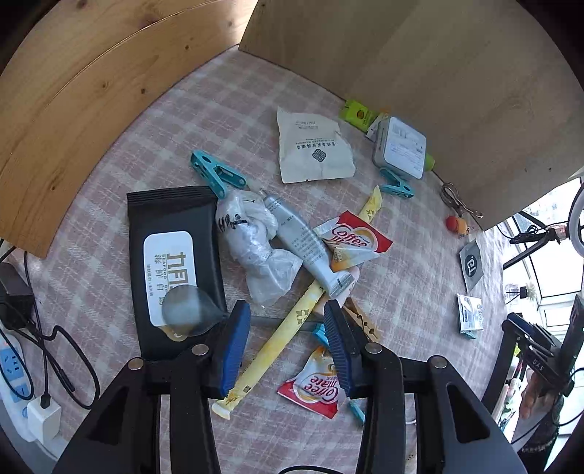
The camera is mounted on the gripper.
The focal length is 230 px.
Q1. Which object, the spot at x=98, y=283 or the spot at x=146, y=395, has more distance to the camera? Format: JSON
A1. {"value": "spot at x=98, y=283"}

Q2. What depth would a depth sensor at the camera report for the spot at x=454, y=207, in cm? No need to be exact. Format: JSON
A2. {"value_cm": 28}

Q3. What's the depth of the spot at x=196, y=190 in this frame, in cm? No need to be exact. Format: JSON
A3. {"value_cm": 16}

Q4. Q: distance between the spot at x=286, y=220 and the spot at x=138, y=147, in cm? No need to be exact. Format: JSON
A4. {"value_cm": 16}

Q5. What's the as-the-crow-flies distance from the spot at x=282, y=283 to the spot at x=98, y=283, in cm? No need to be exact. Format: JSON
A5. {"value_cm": 15}

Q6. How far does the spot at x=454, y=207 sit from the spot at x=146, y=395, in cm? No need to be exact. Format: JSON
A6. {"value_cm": 40}

